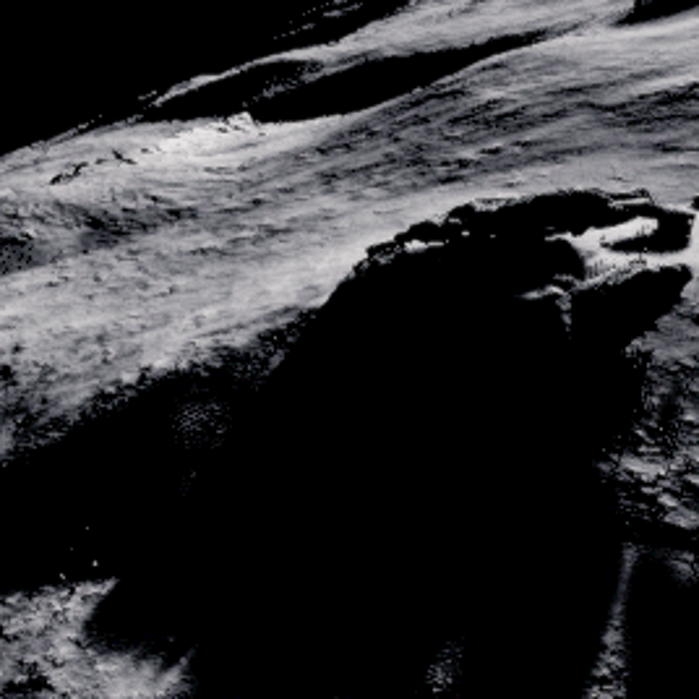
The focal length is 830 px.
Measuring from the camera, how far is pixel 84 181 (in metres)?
43.9

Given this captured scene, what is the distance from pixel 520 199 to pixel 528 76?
64.8 feet

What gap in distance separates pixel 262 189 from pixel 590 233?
20450 millimetres

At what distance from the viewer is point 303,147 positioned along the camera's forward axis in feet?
123

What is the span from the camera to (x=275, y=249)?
71.0 feet

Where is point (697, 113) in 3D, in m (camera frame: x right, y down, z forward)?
(8.22, -5.63, 18.39)

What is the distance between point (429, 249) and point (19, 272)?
77.0ft

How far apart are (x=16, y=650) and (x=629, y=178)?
13.1 meters

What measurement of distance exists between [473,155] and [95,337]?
10.8 m

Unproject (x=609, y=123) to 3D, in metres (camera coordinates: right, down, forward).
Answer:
(6.65, -5.84, 20.18)

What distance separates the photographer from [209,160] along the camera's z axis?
43978 mm

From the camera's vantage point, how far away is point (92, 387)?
14.6 m

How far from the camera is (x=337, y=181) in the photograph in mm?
27026

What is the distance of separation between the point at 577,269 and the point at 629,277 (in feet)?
7.34

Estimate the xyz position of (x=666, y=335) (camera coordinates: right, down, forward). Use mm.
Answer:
(3807, -222, 9708)

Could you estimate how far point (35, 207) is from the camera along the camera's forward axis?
122 ft

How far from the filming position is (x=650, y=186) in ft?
50.6

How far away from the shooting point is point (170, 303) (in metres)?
20.2
